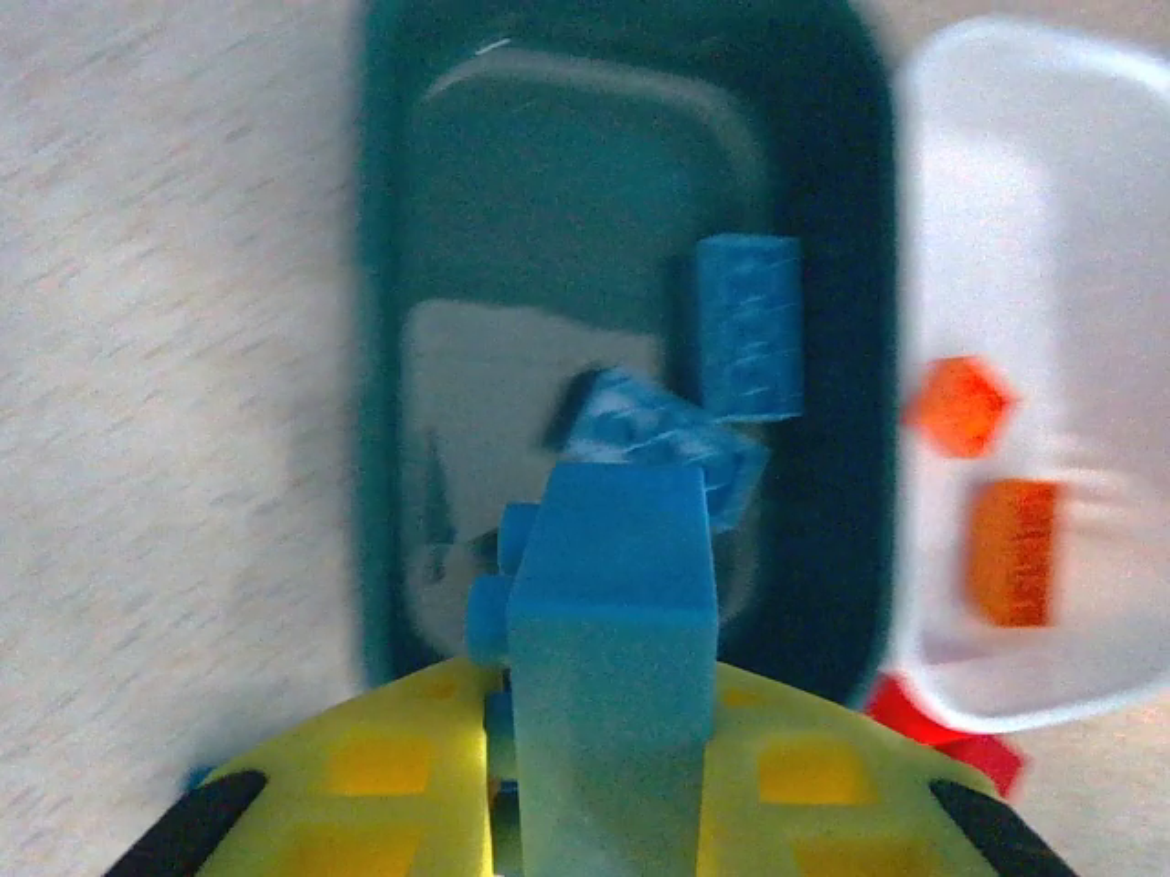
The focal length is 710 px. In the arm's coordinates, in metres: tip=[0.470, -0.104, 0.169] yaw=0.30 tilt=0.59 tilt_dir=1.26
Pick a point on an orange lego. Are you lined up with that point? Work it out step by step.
Orange lego: at (960, 406)
Going straight down, the gripper lands at: (432, 541)
Error right in the image ≈ 0.214 m
Error up in the image ≈ 0.048 m
Image right, in the arm's axes = (cos(yaw), sin(yaw)) = (cos(0.30), sin(0.30)) = (0.955, 0.296)
Image up, in the arm's axes = (-sin(yaw), cos(yaw)) = (-0.296, 0.955)
Move = error right * image right + error up * image up = 0.214 * (0.955, 0.296) + 0.048 * (-0.296, 0.955) = (0.190, 0.109) m
Goal = tip + move = (0.470, -0.104) + (0.190, 0.109) = (0.660, 0.005) m
Length of the move = sqrt(0.190^2 + 0.109^2) = 0.219 m
Lined up (within 0.02 m)? 0.219 >= 0.02, so no
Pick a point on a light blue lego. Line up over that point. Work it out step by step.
Light blue lego: at (744, 273)
Going straight down, the gripper lands at: (432, 541)
Error right in the image ≈ 0.105 m
Error up in the image ≈ 0.093 m
Image right, in the arm's axes = (cos(yaw), sin(yaw)) = (cos(0.30), sin(0.30)) = (0.955, 0.296)
Image up, in the arm's axes = (-sin(yaw), cos(yaw)) = (-0.296, 0.955)
Move = error right * image right + error up * image up = 0.105 * (0.955, 0.296) + 0.093 * (-0.296, 0.955) = (0.073, 0.120) m
Goal = tip + move = (0.470, -0.104) + (0.073, 0.120) = (0.543, 0.016) m
Length of the move = sqrt(0.073^2 + 0.120^2) = 0.140 m
Lined up to begin with (within 0.02 m)? 0.140 >= 0.02, so no
